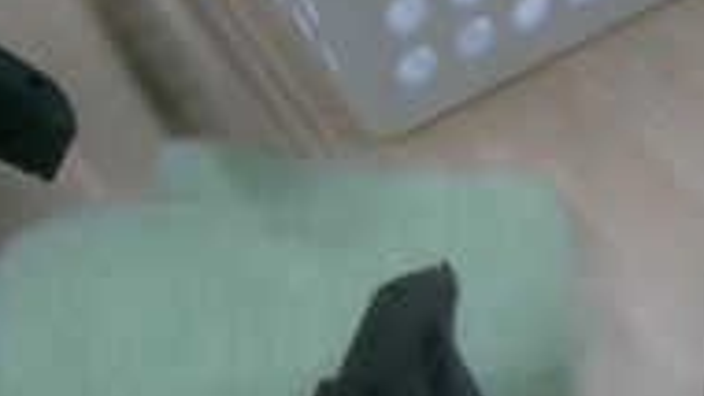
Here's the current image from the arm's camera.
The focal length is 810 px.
> Camera-to-point (105, 297) range (cm)?
16 centimeters
> Along the viewing direction, how far away is point (213, 249) (cm)?
16 centimeters
> Range to point (583, 105) (cm)?
19 centimeters
> Find the distance between point (253, 238) and the camera. Report lengths in cm.
16 centimeters
